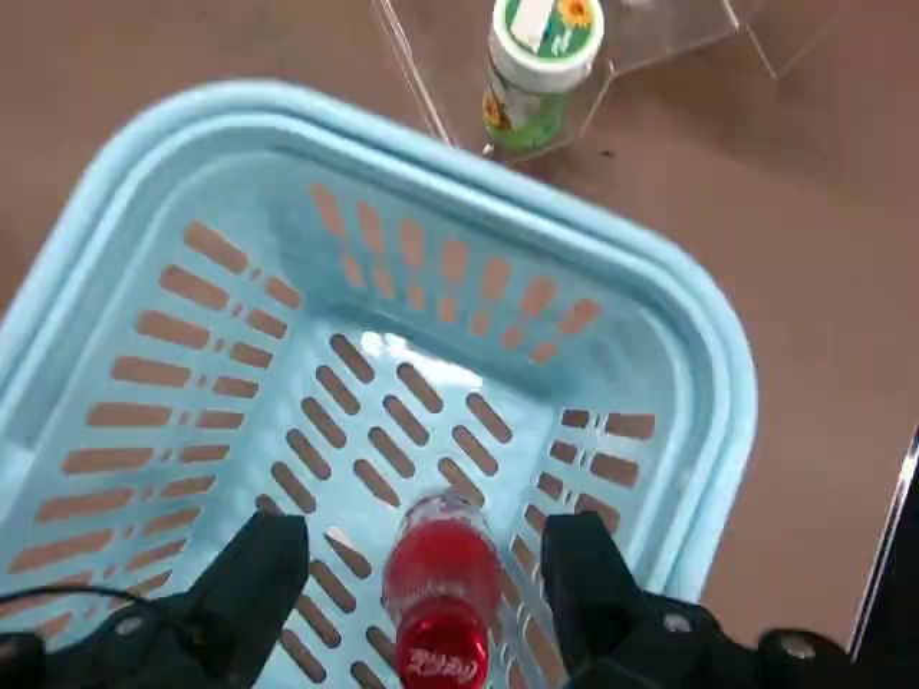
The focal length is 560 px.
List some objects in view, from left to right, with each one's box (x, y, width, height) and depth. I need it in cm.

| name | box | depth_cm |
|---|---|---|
| light blue plastic basket | [0, 82, 757, 606] | 29.0 |
| clear acrylic tray | [375, 0, 468, 161] | 38.2 |
| red bottle | [383, 491, 118, 198] | 19.4 |
| green jar with white lid | [482, 0, 123, 152] | 26.0 |

